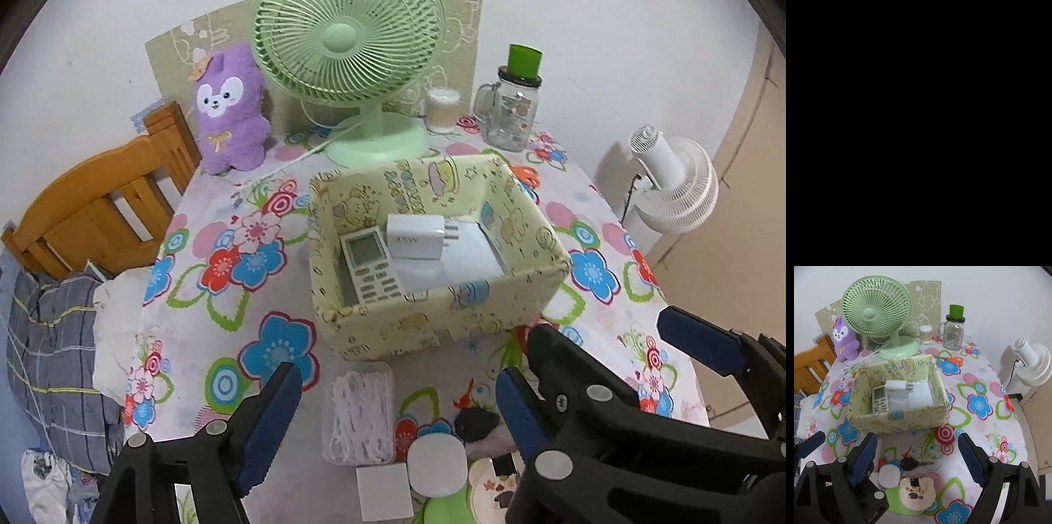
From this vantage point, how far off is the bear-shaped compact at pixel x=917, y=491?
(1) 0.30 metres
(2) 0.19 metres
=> 2
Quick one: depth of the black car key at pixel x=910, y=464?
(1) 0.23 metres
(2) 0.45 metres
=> 1
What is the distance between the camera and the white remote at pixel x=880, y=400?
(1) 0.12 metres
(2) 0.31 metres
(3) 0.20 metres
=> 2
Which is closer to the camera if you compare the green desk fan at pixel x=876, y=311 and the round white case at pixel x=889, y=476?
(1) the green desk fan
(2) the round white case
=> 2
